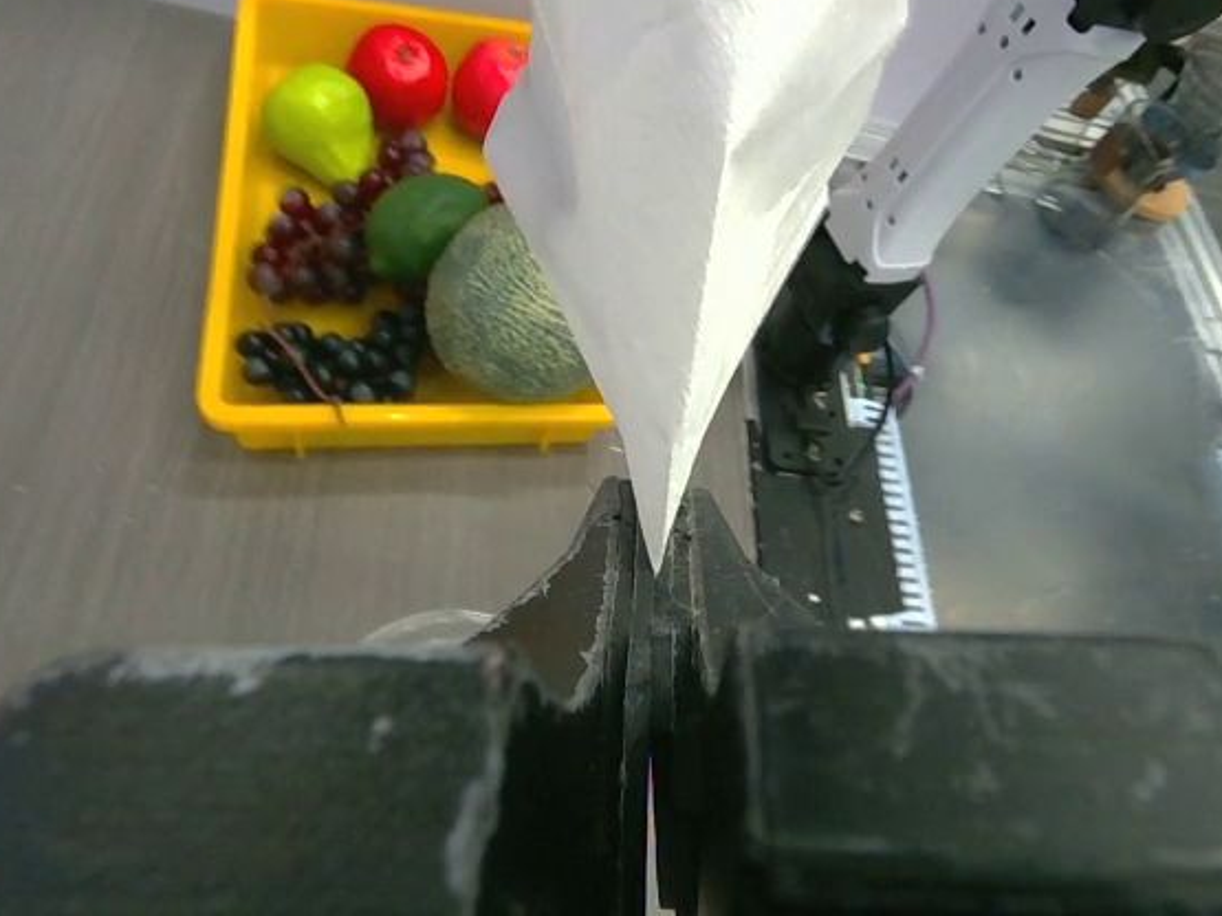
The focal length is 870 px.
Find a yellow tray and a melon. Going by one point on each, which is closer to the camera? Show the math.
Yellow tray: pixel (289, 25), depth: about 65.2 cm
Melon: pixel (500, 333), depth: about 47.0 cm
Depths: 47.0 < 65.2
Answer: melon
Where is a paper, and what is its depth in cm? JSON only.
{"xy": [721, 1], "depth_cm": 10.8}
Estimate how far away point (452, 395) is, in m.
0.569
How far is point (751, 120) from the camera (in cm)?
11.1
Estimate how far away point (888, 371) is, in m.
0.702
